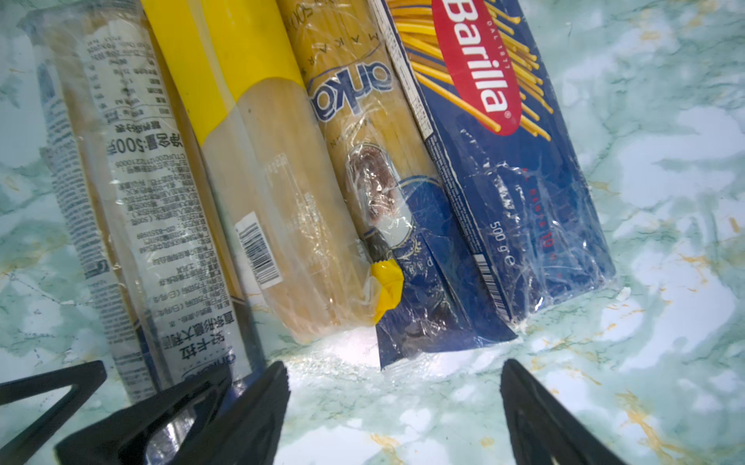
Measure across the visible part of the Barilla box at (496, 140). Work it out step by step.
True size ~ 6.9 cm
Edge pixels: (436, 164), (560, 115)
Size in the image = sqrt((560 - 436)**2 + (164 - 115)**2) = 133 px
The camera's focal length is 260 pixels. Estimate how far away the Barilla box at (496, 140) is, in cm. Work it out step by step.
Depth = focal length * true size / size in the image = 260 * 6.9 / 133 = 13.5 cm
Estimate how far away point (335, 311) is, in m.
0.128
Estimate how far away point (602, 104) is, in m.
0.171
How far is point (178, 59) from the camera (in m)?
0.139
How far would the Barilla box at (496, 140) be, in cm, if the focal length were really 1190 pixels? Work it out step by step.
Depth = focal length * true size / size in the image = 1190 * 6.9 / 133 = 61.7 cm
